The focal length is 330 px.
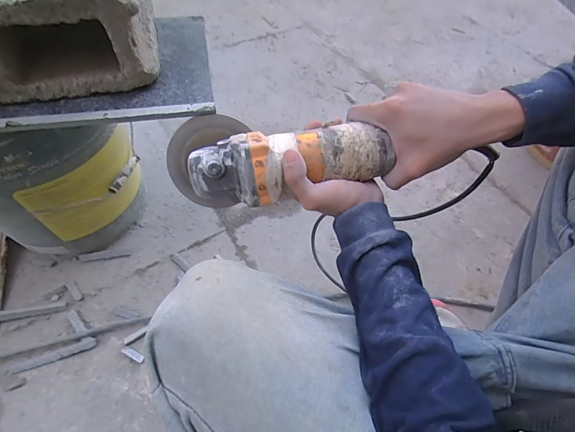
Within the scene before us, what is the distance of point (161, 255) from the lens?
62.4 centimetres

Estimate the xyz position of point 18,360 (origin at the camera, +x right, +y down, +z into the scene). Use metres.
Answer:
(-0.417, 0.223, 0.511)

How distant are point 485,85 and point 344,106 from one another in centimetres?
53.1

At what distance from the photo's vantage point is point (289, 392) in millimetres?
222

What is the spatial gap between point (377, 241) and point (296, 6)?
1248mm

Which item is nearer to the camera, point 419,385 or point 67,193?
point 419,385

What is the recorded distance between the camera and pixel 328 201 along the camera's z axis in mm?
311

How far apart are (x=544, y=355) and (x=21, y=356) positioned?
68.4 cm

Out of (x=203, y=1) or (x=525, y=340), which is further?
(x=203, y=1)

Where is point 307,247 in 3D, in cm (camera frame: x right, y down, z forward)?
(3.9, 6.3, 64.7)

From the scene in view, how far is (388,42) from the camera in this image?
113.6cm

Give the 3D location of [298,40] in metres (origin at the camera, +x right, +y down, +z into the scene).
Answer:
(0.038, -0.573, 1.080)

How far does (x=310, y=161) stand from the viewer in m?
0.31

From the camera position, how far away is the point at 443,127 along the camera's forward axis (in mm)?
292

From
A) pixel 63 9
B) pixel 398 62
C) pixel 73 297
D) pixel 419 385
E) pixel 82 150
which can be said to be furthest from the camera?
pixel 398 62

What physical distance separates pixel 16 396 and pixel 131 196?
0.34m

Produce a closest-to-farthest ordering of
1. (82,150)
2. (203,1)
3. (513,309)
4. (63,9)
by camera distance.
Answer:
(63,9) < (513,309) < (82,150) < (203,1)

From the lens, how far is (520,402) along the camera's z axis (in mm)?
312

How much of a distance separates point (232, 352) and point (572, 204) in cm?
35.5

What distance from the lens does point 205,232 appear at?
0.66 m

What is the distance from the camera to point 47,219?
20.33 inches

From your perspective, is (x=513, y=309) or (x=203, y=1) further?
(x=203, y=1)

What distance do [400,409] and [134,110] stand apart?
1.180 feet
